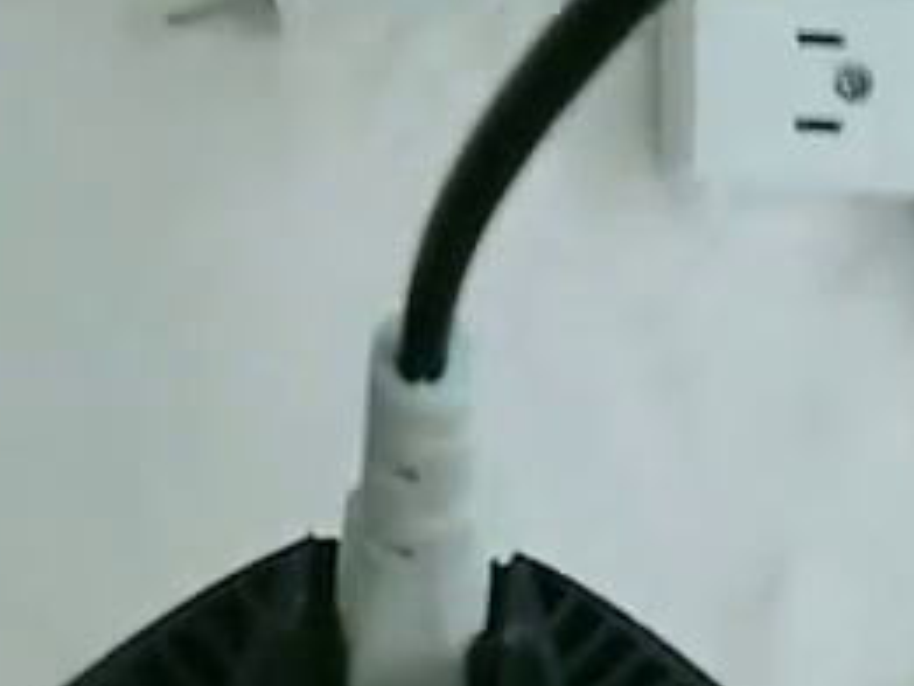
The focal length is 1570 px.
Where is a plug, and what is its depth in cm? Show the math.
Location: (404, 481)
Edge pixels: (339, 587), (490, 594)
Apparent size = √((490 − 339)² + (594 − 587)²) = 151 px
True size ≈ 1.2 cm
Depth = focal length × true size ÷ apparent size = 1570 × 1.2 ÷ 151 = 12.5 cm
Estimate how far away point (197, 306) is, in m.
0.237
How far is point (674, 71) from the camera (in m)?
0.230
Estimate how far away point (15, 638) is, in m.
0.237
